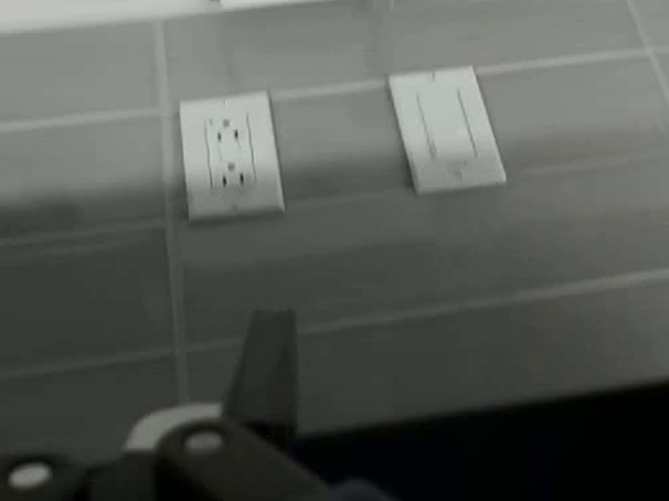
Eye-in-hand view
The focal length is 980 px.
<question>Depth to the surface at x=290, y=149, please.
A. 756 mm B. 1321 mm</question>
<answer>A</answer>
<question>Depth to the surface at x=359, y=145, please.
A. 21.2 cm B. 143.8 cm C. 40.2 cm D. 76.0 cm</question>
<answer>D</answer>
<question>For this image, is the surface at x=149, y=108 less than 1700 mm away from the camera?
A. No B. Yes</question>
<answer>B</answer>
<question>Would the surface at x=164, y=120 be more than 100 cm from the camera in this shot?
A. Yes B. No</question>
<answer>B</answer>
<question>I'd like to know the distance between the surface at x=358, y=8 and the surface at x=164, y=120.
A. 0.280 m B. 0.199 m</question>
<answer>B</answer>
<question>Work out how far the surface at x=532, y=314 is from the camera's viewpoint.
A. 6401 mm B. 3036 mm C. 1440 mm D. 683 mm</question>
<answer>D</answer>
